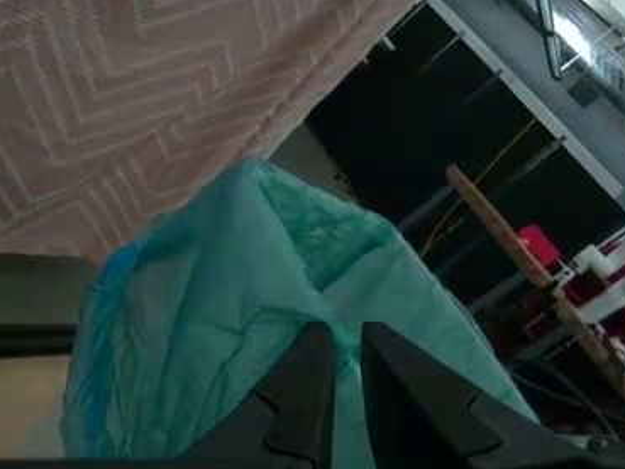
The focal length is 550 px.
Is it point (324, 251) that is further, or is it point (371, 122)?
point (371, 122)

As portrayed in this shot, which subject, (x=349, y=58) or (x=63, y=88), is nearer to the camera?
(x=63, y=88)

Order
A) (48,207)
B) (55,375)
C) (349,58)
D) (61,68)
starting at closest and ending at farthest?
1. (55,375)
2. (61,68)
3. (48,207)
4. (349,58)

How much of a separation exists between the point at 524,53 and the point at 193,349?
573.4cm

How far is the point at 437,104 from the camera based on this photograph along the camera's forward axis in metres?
5.163

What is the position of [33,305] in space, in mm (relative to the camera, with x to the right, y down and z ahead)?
(-715, 182, 1374)

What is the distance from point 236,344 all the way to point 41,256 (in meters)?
1.502

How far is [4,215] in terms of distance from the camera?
1.176m

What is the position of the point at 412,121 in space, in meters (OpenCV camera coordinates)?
(0.934, -1.063, 5.207)

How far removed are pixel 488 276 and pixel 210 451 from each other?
12.885 ft

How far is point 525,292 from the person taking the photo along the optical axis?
2.804 meters

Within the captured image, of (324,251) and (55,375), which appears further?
(55,375)

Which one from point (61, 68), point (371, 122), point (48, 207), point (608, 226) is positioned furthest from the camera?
point (371, 122)

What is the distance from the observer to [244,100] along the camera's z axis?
52.03 inches

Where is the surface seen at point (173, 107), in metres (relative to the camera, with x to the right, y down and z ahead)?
(-0.305, -0.278, 1.203)

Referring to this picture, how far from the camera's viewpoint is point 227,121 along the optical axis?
4.410ft

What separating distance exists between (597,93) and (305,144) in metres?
2.685

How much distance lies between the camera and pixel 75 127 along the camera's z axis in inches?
43.09

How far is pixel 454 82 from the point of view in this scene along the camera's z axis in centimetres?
515.4

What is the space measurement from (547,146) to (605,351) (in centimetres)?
285.2

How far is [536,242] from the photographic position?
3.322m

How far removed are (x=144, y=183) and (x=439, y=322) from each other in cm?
111.4

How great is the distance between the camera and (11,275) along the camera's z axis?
1378 mm
